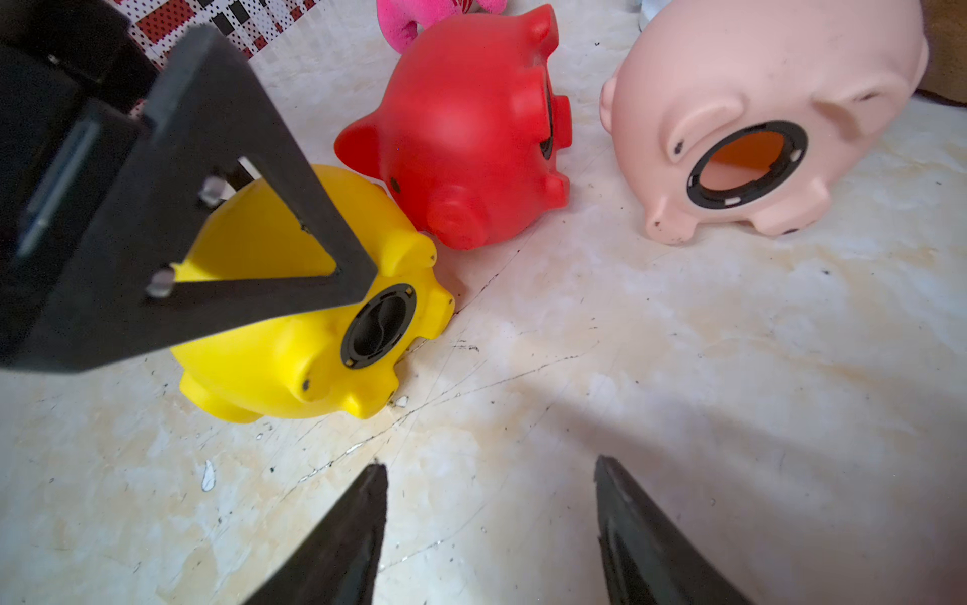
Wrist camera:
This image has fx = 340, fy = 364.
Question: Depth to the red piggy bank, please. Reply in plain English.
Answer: I'd estimate 0.154 meters.

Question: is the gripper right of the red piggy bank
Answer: Yes

